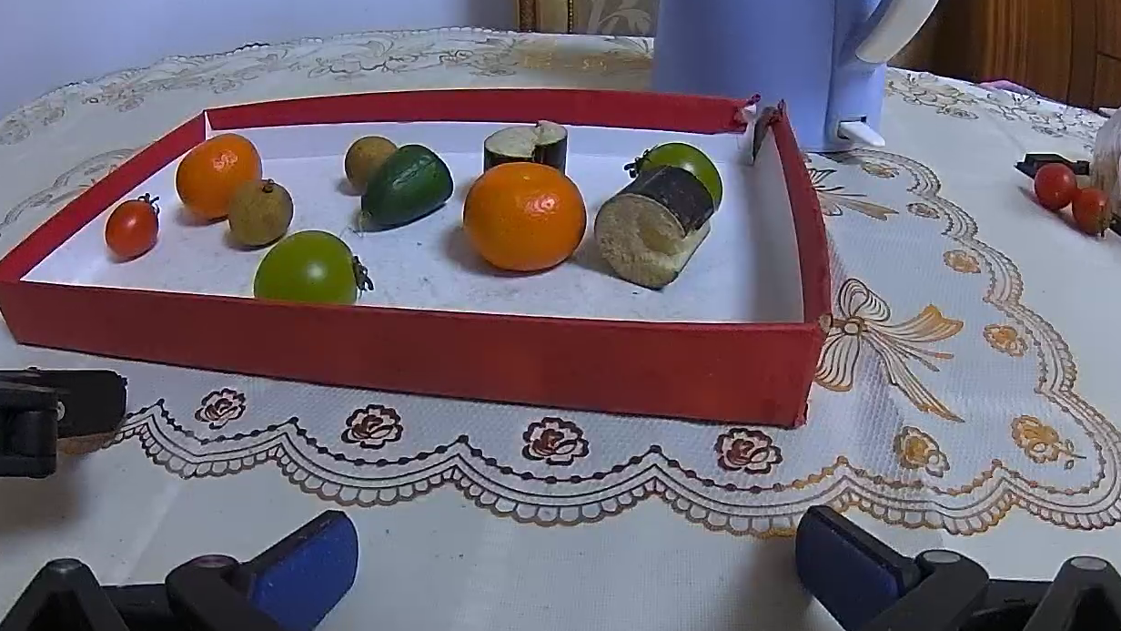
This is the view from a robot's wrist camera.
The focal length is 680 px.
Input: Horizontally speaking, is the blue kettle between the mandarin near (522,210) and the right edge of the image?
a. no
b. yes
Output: b
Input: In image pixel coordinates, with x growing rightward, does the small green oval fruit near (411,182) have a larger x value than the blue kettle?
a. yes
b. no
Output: b
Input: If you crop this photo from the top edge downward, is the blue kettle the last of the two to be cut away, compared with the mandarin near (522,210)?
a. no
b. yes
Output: a
